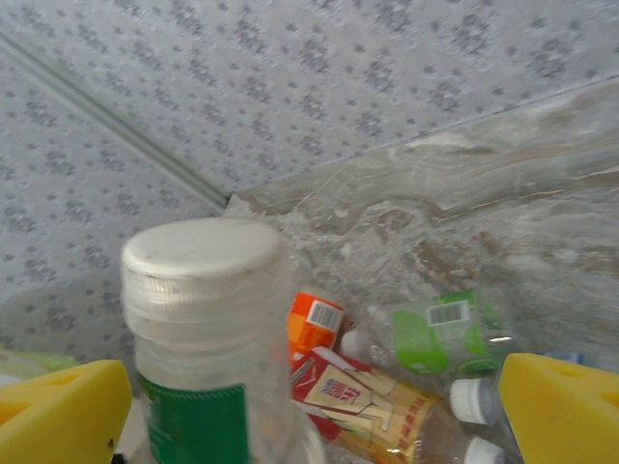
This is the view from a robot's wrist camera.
Input: Let me know the depth of the green-labelled bottle seen at (440,333).
Output: 11.6 inches
Input: The orange-labelled bottle seen at (314,324) is less than 30 inches from camera, true?
Output: Yes
Input: Need depth of the surface at (434,70) from the camera.
Output: 17.6 inches
Input: Which is at less depth: the surface at (500,168) or the surface at (418,358)?
Output: The surface at (418,358)
Input: Given the surface at (89,100) and the surface at (350,258), return the one farther from the camera.
Output: The surface at (89,100)
Input: Tell me if the surface at (423,147) is beyond 10 inches from the camera.
Output: Yes
